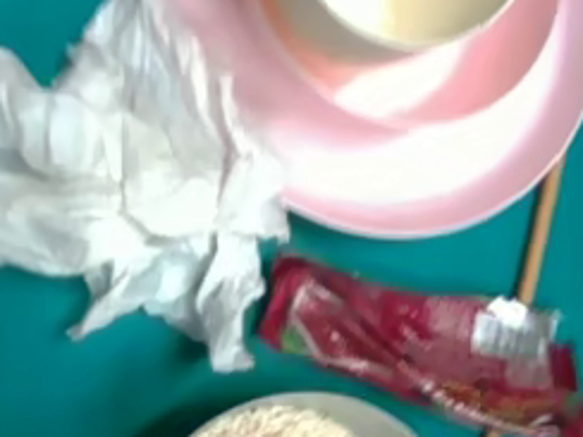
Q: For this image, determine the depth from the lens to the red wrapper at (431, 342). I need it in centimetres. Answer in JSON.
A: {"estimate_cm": 31.5}
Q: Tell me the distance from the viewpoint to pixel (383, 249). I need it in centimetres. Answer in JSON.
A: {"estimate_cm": 32.2}
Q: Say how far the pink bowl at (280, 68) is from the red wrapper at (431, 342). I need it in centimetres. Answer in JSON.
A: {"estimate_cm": 12.7}
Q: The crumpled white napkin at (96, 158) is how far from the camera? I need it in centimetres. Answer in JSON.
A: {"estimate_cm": 24.7}
